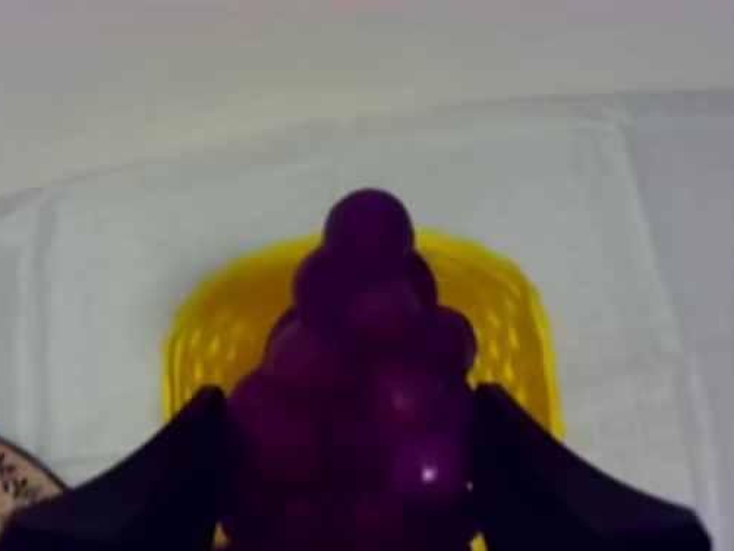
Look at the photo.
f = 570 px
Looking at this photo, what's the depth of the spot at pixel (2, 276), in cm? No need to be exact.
Depth: 36 cm.
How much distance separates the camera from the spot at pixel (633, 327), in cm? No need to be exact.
Depth: 36 cm.
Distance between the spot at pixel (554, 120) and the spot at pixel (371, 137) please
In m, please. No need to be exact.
Straight line: 0.14 m.
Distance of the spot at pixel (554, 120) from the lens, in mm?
That's 408 mm.
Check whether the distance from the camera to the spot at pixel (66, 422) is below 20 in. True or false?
True.
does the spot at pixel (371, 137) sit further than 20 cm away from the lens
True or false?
True.
